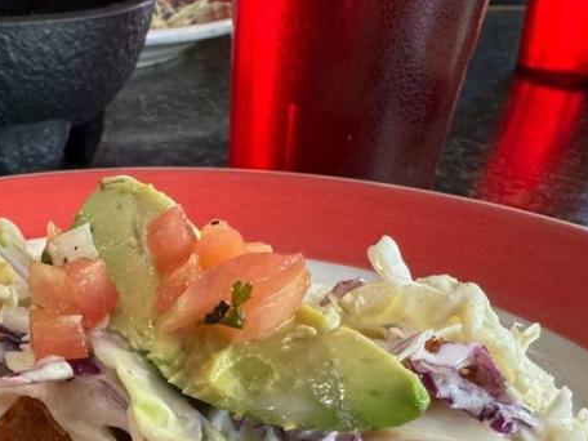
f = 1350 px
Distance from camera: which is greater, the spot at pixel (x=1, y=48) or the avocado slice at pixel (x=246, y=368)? The spot at pixel (x=1, y=48).
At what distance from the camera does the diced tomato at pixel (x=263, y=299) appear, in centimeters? 23.9 centimetres.
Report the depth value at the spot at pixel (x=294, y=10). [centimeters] 35.0 centimetres.
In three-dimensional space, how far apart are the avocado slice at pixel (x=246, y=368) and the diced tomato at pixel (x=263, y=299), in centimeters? 1.2 centimetres.
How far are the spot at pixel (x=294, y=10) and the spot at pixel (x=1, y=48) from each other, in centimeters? 7.7 centimetres.
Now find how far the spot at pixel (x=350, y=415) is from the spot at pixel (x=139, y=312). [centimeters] 4.3 centimetres.
